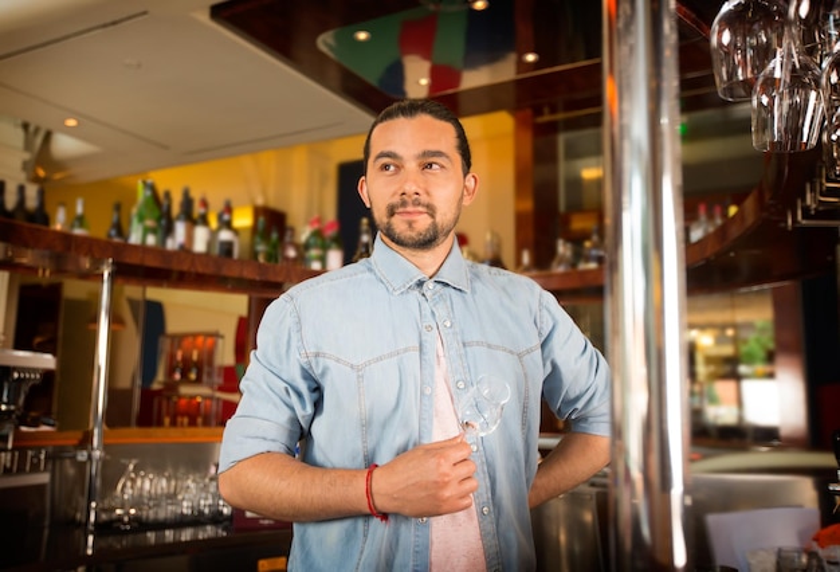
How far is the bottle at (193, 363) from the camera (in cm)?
319.9
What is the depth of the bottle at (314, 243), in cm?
408.2
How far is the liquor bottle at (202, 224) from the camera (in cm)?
375.8
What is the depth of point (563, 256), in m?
3.971
